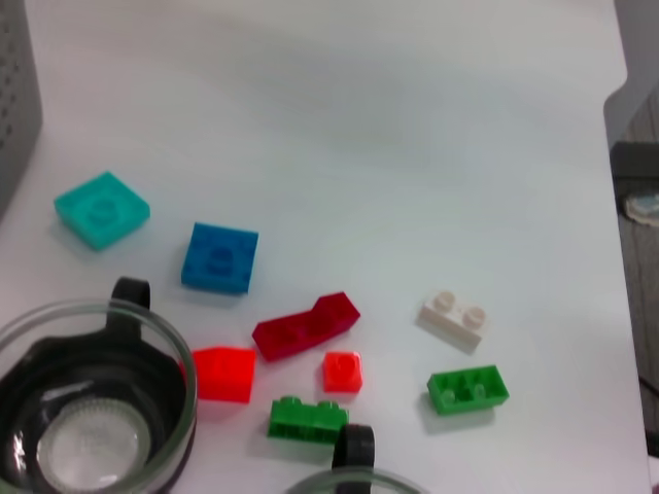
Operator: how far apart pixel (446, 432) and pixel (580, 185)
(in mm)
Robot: 196
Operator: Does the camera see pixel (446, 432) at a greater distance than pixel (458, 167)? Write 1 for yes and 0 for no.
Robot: 0
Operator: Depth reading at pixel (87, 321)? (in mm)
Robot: 237
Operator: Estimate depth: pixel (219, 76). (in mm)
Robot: 399
